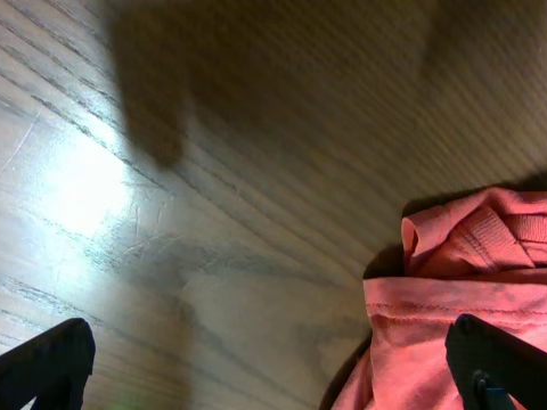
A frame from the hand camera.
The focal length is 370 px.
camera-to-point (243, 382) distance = 20 cm.
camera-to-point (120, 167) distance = 14 cm.
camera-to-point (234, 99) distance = 13 cm.
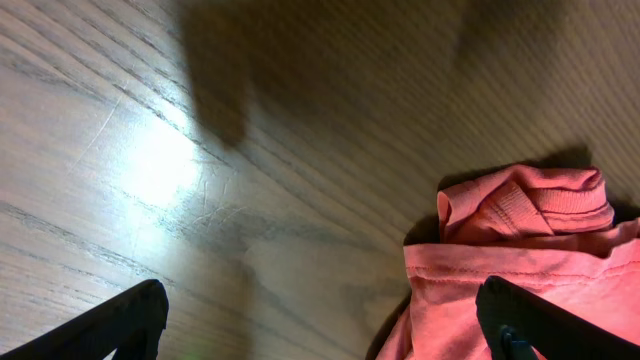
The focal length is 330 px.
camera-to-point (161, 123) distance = 13 cm.
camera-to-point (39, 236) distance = 14 cm.
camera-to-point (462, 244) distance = 17 cm.
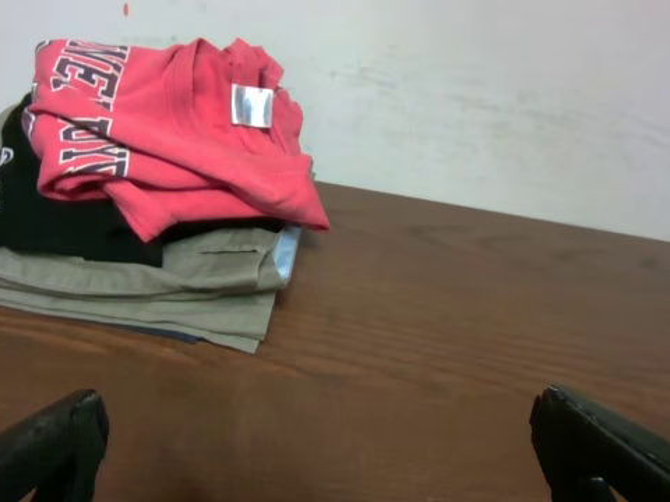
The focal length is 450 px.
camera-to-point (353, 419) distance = 30 cm.
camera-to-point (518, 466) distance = 29 cm.
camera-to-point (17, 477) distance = 7 cm.
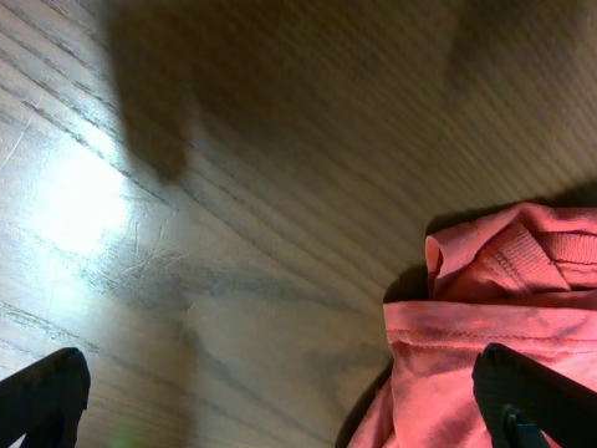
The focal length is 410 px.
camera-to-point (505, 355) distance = 9 cm.
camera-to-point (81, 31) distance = 11 cm.
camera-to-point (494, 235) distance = 17 cm.
